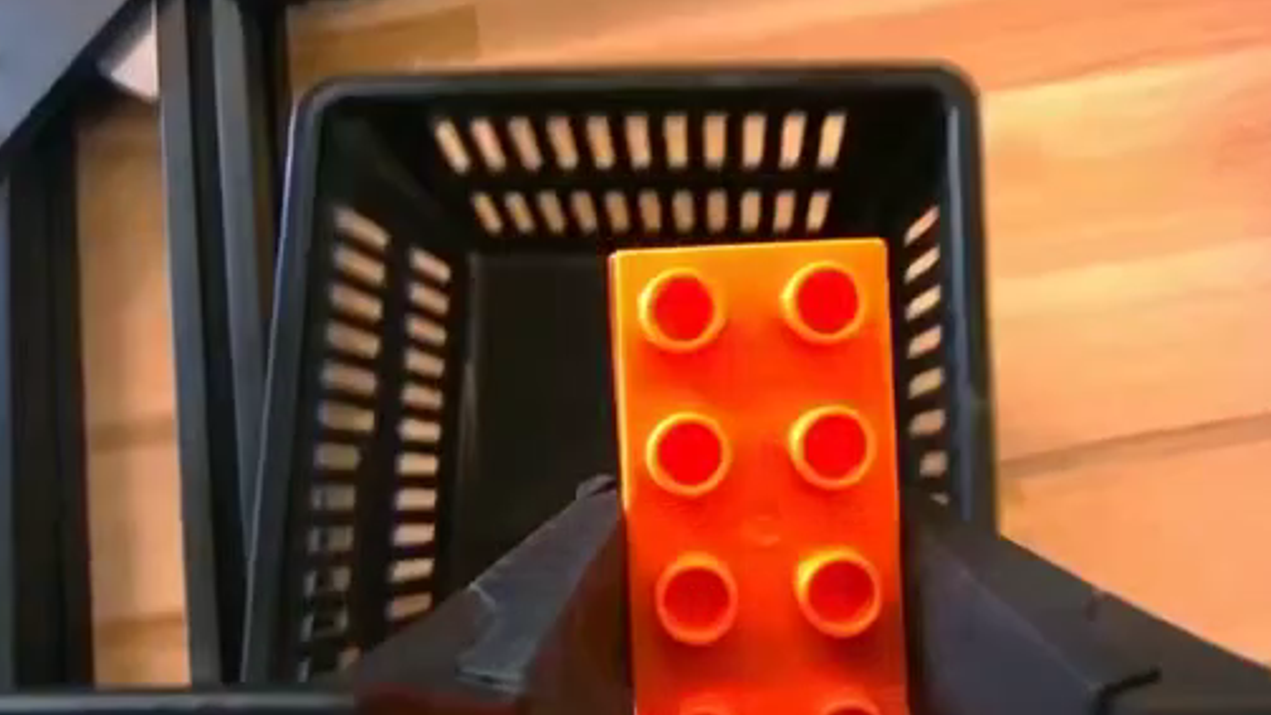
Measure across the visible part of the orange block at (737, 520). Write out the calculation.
Real span ≈ 3.1 cm
Edges: (625, 526), (897, 513)
Apparent span = √((897 − 625)² + (526 − 513)²) = 272 px
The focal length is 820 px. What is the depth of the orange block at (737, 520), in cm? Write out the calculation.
Depth = focal length × real span ÷ apparent span = 820 × 3.1 ÷ 272 = 9.3 cm
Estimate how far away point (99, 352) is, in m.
0.189
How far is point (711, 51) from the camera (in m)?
0.196
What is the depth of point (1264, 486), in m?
0.173
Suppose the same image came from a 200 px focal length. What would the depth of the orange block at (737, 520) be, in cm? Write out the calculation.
Depth = focal length × real span ÷ apparent span = 200 × 3.1 ÷ 272 = 2.3 cm
